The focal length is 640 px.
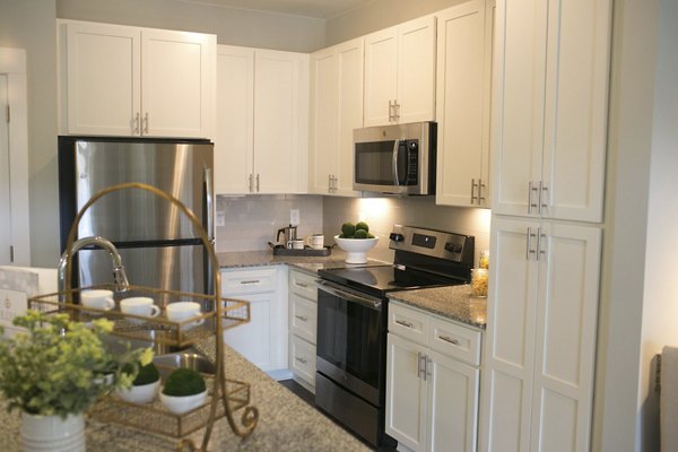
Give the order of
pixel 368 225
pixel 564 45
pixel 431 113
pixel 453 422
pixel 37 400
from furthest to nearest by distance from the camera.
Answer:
pixel 368 225 → pixel 431 113 → pixel 453 422 → pixel 564 45 → pixel 37 400

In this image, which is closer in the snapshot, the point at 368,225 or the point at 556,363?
the point at 556,363

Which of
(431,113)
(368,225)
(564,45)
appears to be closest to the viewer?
(564,45)

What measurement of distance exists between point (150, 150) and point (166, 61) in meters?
0.66

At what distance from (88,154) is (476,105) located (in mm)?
2164

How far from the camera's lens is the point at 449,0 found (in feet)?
12.5

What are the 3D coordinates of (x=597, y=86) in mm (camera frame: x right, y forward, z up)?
(901, 2221, 487)

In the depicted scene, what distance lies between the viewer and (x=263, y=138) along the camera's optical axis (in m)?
4.60

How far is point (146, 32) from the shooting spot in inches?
156

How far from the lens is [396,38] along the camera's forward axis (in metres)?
3.73

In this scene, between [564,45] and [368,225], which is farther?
[368,225]

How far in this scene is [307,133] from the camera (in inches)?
187

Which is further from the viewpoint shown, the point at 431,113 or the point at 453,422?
the point at 431,113

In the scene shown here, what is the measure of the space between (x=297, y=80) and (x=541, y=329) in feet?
9.42

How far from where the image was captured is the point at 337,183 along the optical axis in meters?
4.41

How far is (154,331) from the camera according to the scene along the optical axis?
150cm

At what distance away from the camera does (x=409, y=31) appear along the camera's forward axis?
3600 mm

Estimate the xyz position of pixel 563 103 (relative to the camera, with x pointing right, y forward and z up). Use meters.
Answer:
(0.83, 2.35, 0.45)

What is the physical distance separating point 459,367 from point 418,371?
285 millimetres

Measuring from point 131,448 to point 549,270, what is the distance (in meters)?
1.66

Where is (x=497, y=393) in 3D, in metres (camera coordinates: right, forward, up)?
(0.67, 2.68, -0.71)

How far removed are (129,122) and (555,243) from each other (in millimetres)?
2729

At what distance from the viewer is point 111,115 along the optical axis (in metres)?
3.92
